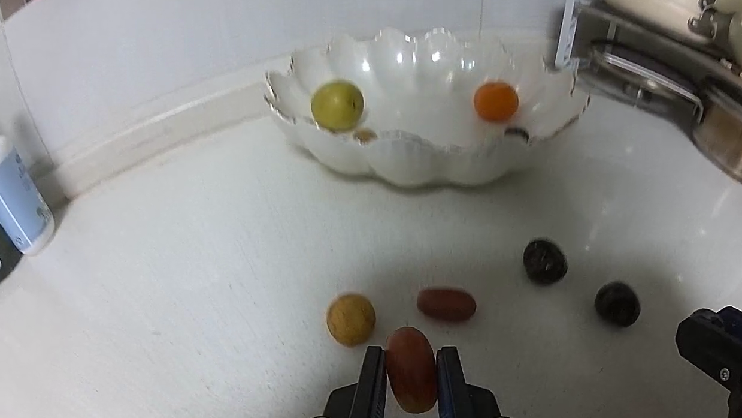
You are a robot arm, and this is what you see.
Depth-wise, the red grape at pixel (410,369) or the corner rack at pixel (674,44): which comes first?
The red grape.
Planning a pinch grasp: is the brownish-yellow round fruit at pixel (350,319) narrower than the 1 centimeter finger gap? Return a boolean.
false
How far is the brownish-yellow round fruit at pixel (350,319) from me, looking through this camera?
Looks like 18.2 centimeters.
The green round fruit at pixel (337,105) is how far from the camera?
I'd estimate 29.9 centimeters.
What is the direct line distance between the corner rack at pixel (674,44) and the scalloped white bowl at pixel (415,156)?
About 38.4 centimeters, straight-line.
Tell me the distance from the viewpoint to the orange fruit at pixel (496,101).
The depth is 32.6 centimeters.
